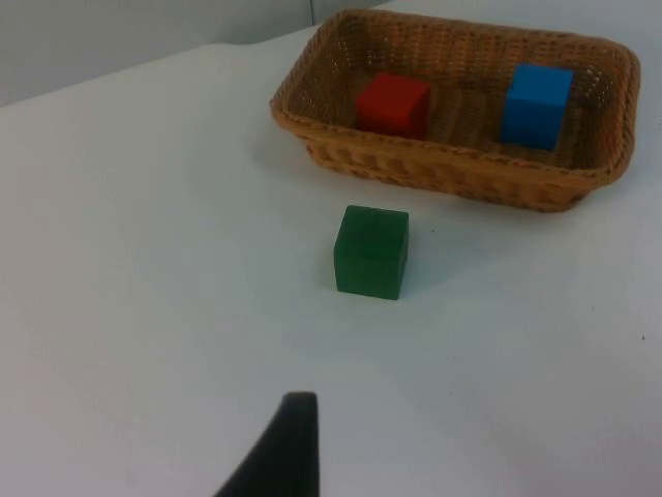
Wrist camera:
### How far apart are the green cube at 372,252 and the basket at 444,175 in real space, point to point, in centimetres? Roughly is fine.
12 cm

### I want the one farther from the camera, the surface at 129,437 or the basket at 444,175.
the basket at 444,175

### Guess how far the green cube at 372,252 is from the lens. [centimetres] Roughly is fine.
45 cm

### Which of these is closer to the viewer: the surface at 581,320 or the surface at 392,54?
the surface at 581,320

